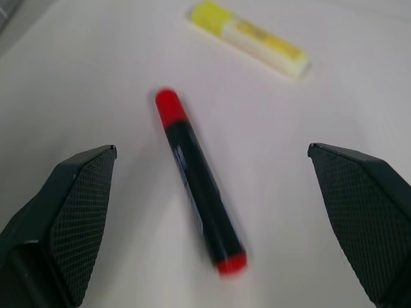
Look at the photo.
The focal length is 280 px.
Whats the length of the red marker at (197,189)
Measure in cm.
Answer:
12.8cm
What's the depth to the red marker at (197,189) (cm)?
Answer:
16.7cm
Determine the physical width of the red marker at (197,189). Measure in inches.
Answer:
0.7in
